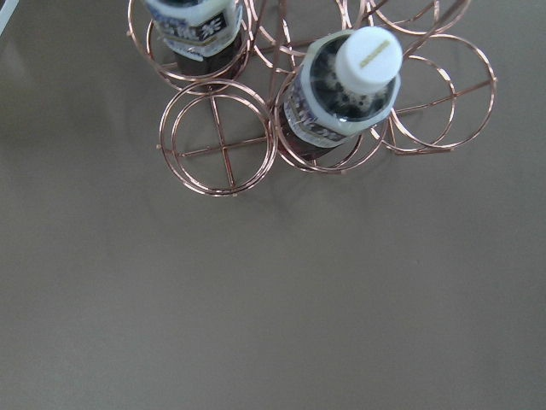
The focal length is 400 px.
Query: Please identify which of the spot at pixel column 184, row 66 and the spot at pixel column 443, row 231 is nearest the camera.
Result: The spot at pixel column 184, row 66
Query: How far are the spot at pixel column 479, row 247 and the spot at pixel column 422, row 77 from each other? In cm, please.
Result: Around 20.4cm
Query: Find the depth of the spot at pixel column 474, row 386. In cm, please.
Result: Around 46.4cm
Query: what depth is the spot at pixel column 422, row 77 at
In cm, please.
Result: Around 44.1cm
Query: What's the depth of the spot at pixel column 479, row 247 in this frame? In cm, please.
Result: Around 45.6cm
